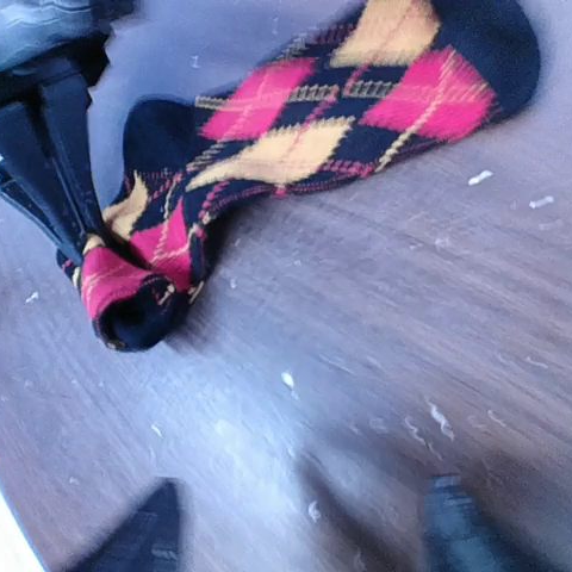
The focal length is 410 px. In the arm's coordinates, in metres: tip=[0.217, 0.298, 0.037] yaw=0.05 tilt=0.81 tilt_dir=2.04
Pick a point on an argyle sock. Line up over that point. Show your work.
Argyle sock: at (405, 76)
Going straight down, the gripper lands at: (337, 482)
Gap right in the image ≈ 0.039 m
Gap up in the image ≈ 0.134 m
Image right, in the arm's axes = (cos(yaw), sin(yaw)) = (cos(0.05), sin(0.05)) = (0.999, 0.050)
Image up, in the arm's axes = (-sin(yaw), cos(yaw)) = (-0.050, 0.999)
Move = gap right · image right + gap up · image up = 0.039 · (0.999, 0.050) + 0.134 · (-0.050, 0.999) = (0.032, 0.136) m
New position = tip + move = (0.217, 0.298) + (0.032, 0.136) = (0.249, 0.434) m
Distance to move = √(0.032² + 0.136²) = 0.140 m
Lined up before the move (within 0.02 m)? 0.140 ≥ 0.02, so no
